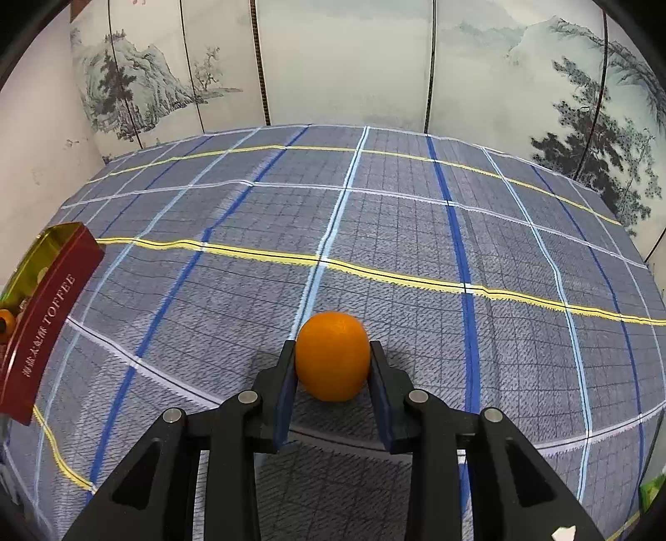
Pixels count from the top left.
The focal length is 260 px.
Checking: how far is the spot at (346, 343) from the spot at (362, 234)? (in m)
about 0.116 meters
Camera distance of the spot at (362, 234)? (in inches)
about 7.7 inches
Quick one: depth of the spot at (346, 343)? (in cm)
about 9.9 centimeters
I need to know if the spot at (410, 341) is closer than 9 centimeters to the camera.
no
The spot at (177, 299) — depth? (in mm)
about 163 millimeters
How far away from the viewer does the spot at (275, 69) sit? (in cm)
about 54.7 centimeters
